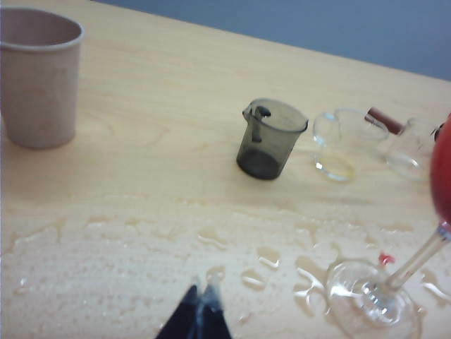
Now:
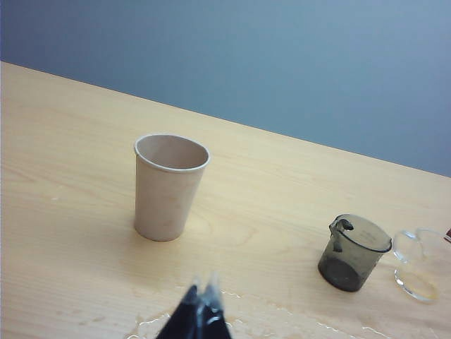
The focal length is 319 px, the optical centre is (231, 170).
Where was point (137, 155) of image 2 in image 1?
out of view
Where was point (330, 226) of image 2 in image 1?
[244, 112]
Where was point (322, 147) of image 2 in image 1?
[248, 40]
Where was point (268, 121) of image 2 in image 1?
[185, 9]
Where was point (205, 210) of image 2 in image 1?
[104, 111]
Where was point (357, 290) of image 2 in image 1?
[276, 178]
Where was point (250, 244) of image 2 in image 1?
[160, 143]
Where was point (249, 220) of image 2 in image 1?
[159, 119]
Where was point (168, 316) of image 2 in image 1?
[55, 229]
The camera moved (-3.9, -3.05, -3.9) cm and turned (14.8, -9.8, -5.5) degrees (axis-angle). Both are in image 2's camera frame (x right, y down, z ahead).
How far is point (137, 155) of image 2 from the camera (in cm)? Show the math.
In image 1: out of view, so can't triangulate
Estimated depth ≈ 28.9 cm
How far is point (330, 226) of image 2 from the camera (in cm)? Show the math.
In image 1: (244, 112)
Lens distortion: small
With the camera's turn undone = (244, 112) rotated by (-14.8, 9.8, 5.5) degrees = (301, 199)
Parallax in x = 301 − 330 = -29 px
Pixels from centre = 301 − 231 = 70 px
Depth = (focal length × move right − pixels from centre × move ahead) ÷ parallax = (319 × (-3.9) − 70 × (-3.9)) ÷ (-29) = (-1244.1 − (-273)) ÷ (-29) = -971.1 ÷ (-29) = 33.5 cm
